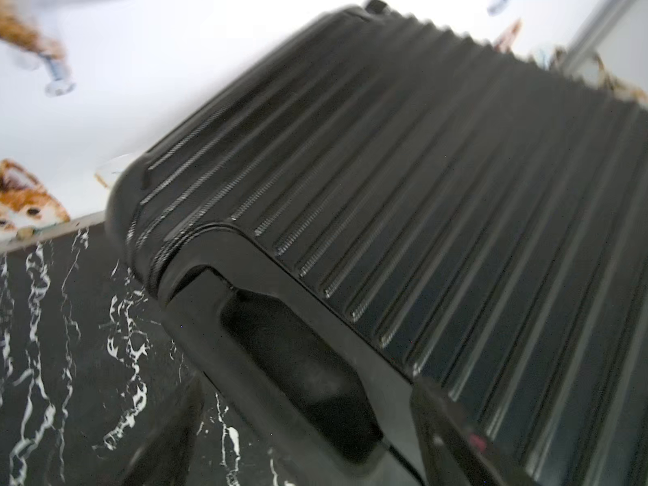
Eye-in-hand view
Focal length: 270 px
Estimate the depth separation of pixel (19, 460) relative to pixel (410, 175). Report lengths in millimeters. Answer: About 112 mm
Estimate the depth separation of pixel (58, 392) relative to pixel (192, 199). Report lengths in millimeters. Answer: About 146 mm
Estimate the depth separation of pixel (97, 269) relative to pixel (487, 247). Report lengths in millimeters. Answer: About 228 mm
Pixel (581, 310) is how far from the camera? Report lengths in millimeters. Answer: About 153 mm
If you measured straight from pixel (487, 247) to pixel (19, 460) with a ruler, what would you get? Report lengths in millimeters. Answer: About 507 mm
